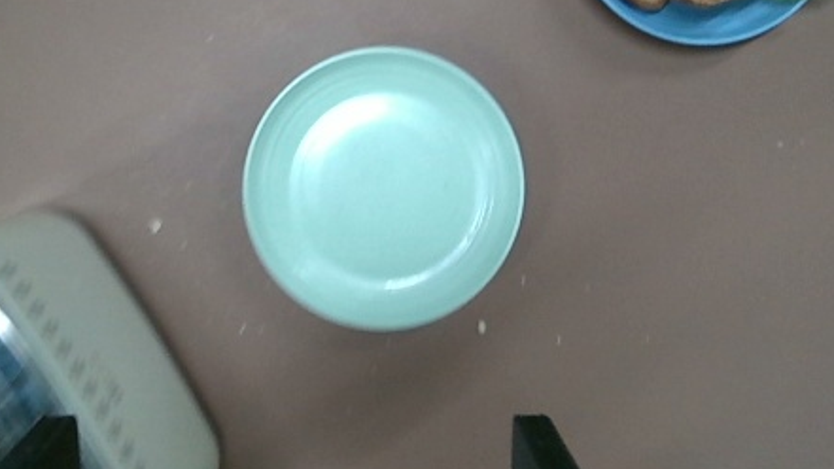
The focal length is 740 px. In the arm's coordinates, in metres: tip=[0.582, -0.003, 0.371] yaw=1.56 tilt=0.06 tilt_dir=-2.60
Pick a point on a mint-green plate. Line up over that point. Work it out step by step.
Mint-green plate: at (382, 184)
Spot straight below the gripper: (348, 220)
Gap right in the picture ≈ 0.026 m
Gap up in the picture ≈ 0.026 m
Picture right, in the arm's axes = (cos(yaw), sin(yaw)) = (cos(1.56), sin(1.56)) = (0.011, 1.000)
Picture up, in the arm's axes = (-sin(yaw), cos(yaw)) = (-1.000, 0.011)
Move = gap right × picture right + gap up × picture up = 0.026 × (0.011, 1.000) + 0.026 × (-1.000, 0.011) = (-0.026, 0.026) m
Goal = tip + move = (0.582, -0.003) + (-0.026, 0.026) = (0.556, 0.023) m
Length of the move = √((-0.026)² + 0.026²) = 0.037 m
Lined up before moving (within 0.02 m)? 0.037 ≥ 0.02, so no
